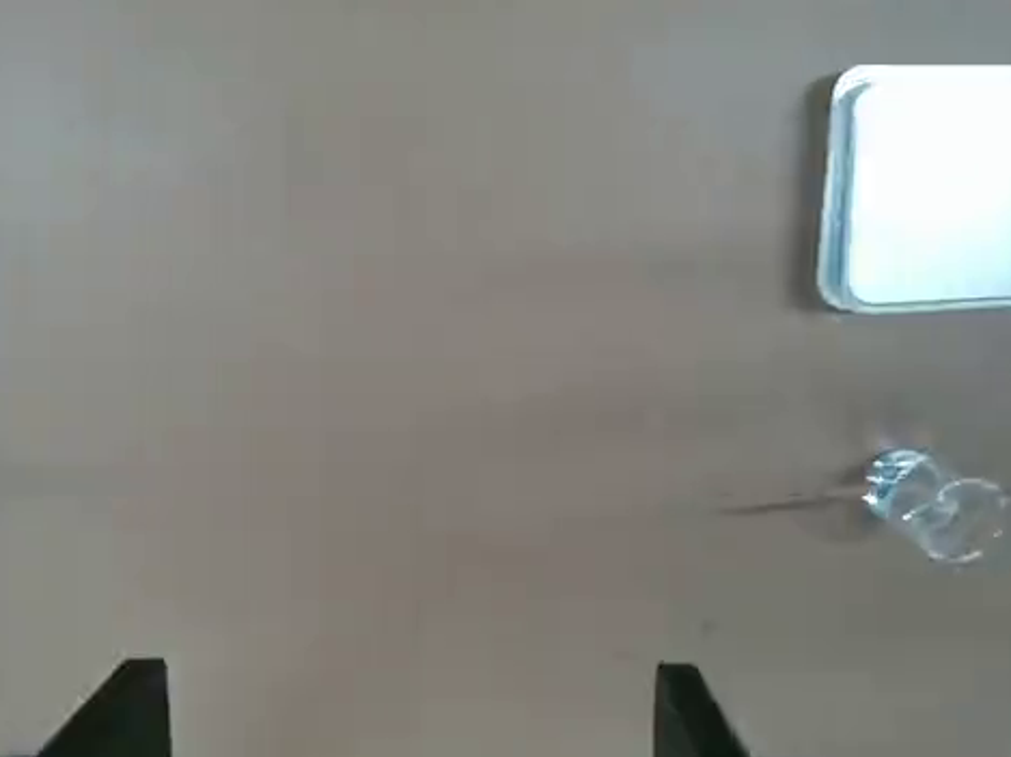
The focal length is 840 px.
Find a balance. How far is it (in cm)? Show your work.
Position in the image: (973, 188)
Opposite edges: (980, 65), (980, 307)
Apparent size = 307 - 65 = 242 px
Actual size ~ 14.7 cm
Distance = focal length * actual size / apparent size = 840 * 14.7 / 242 = 51.0 cm
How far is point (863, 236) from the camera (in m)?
0.51
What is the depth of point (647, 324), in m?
0.55
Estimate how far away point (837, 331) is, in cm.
56.3
